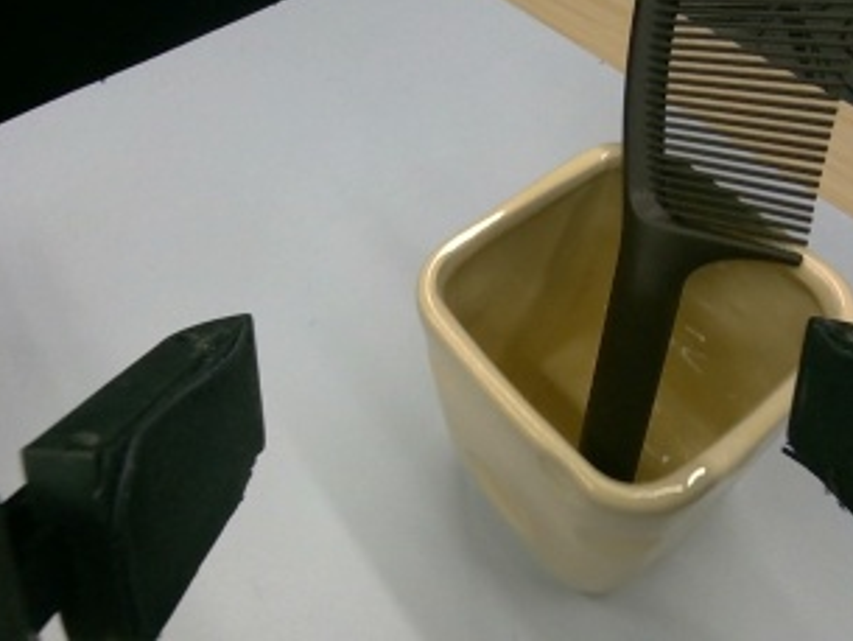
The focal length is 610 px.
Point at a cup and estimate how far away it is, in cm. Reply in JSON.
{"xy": [532, 463], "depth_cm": 12.8}
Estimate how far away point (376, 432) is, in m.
0.24
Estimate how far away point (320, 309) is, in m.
0.28
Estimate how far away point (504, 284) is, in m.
0.18
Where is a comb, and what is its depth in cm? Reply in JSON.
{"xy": [725, 102], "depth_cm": 14.1}
